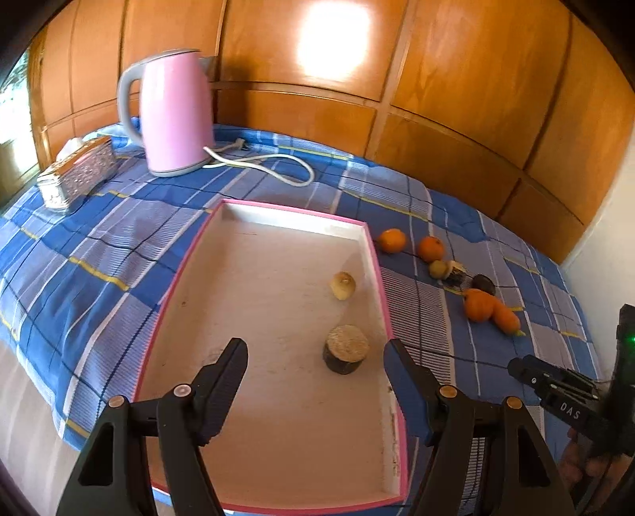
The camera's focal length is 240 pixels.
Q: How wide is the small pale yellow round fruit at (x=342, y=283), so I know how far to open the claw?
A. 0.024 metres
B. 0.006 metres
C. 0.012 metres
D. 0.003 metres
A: A
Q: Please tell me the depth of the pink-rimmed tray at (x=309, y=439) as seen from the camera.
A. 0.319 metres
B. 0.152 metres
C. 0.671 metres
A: B
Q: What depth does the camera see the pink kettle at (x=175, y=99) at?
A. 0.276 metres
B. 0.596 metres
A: A
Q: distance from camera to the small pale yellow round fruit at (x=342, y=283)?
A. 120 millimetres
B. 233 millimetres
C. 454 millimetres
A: B
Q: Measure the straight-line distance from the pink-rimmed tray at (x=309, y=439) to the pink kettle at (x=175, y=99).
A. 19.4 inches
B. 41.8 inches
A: A
